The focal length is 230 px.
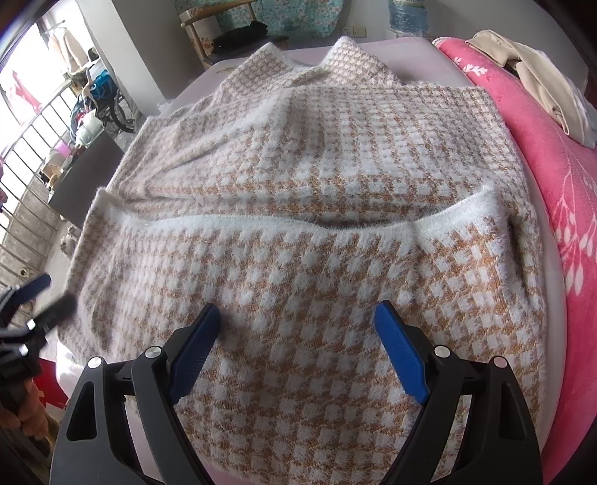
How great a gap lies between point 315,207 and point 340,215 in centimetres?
1.5

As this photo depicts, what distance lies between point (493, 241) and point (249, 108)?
233mm

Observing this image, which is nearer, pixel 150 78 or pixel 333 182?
pixel 333 182

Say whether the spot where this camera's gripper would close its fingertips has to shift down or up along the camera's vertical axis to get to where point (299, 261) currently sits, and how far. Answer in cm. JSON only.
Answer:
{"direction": "up", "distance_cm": 2.9}

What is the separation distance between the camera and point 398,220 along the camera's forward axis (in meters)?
0.122

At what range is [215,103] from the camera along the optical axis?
0.267 meters

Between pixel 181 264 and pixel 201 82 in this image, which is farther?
pixel 201 82

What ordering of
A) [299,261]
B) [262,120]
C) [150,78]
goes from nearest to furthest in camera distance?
[299,261] < [262,120] < [150,78]

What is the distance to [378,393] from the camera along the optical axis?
3.74 inches

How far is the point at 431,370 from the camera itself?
0.062m

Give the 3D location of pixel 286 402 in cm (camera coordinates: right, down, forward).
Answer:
(-0.4, 7.6, 9.5)

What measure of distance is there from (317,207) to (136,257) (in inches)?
5.78

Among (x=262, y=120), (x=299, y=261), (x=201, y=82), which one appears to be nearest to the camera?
(x=299, y=261)

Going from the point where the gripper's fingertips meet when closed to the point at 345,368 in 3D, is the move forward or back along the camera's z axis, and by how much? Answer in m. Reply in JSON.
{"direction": "back", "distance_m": 0.027}

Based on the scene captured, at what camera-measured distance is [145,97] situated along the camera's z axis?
1.043m

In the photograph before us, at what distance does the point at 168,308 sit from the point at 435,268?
15.7 cm

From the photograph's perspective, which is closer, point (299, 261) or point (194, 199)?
point (299, 261)

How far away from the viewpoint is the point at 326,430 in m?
0.089

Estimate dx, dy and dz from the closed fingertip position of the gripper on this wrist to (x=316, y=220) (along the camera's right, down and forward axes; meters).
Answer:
(0.011, -0.052, 0.002)

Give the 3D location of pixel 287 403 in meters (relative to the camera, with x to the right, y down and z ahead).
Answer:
(-0.004, 0.077, 0.095)

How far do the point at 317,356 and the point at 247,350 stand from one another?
0.034 meters

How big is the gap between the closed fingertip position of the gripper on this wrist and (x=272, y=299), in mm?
24

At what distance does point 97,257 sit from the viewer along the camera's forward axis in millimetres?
180

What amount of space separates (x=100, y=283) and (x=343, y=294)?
22.2 cm

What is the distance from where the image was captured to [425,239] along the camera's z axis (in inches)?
4.62

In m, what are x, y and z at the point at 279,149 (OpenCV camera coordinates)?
(-0.011, -0.065, 0.143)

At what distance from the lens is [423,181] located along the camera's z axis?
0.111 meters
